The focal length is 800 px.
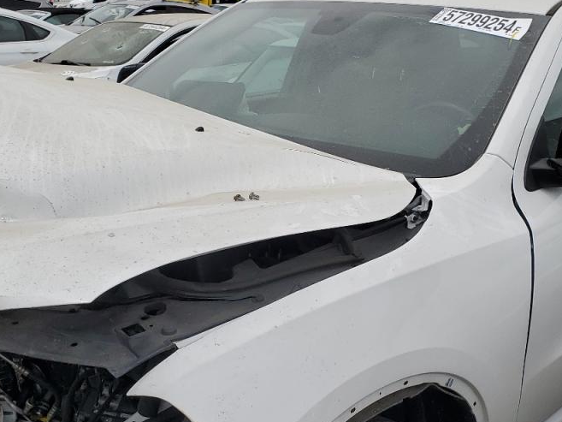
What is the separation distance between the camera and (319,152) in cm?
240

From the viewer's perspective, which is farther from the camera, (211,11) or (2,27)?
(211,11)

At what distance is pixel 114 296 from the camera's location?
177cm

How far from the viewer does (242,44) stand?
10.8ft

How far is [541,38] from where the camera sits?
2555 mm

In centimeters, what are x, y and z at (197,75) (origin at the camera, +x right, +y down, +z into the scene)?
(-33, -54, 323)

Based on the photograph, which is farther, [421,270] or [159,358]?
[421,270]

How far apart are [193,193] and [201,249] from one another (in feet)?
1.42

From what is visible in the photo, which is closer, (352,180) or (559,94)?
(352,180)

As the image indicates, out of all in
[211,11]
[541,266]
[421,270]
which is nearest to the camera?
[421,270]

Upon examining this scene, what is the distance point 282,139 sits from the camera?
256 centimetres

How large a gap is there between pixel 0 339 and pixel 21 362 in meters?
0.19

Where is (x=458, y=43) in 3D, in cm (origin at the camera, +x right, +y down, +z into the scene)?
(59, -56, 266)

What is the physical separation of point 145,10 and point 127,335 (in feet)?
46.2

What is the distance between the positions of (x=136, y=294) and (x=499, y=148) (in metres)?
1.13

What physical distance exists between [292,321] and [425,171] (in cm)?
81

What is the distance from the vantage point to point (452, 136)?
7.78 feet

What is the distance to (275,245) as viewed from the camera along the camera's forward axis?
197cm

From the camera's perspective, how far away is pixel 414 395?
1.97 m

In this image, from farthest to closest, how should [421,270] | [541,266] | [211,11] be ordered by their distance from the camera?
[211,11], [541,266], [421,270]

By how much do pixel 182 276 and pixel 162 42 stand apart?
24.1 ft

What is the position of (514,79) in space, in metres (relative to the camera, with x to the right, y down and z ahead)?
(0.72, -0.40, 2.44)

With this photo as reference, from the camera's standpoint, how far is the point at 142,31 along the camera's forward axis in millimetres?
9165
